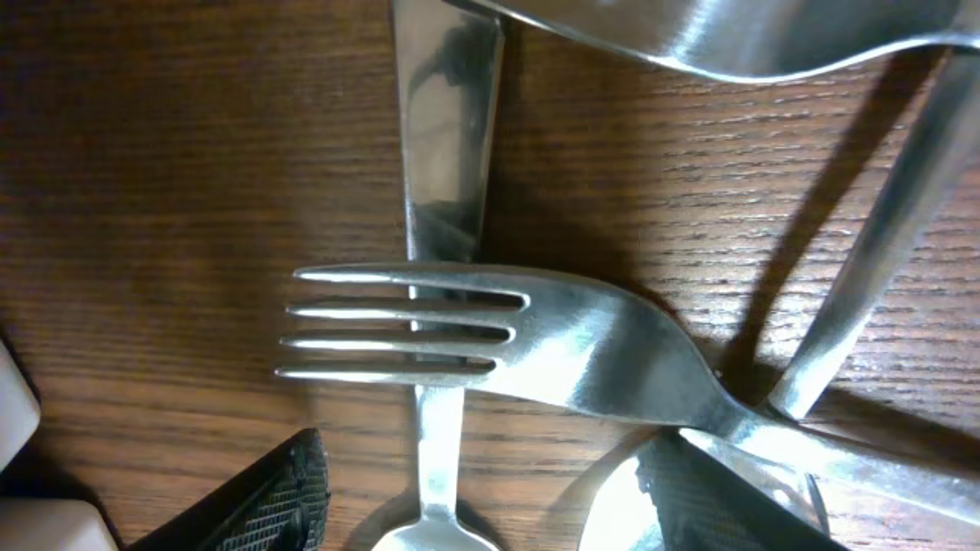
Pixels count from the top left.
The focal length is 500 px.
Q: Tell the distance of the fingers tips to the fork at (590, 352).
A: Distance from the claw tips to the fork at (590, 352) is estimated at 3.1cm.
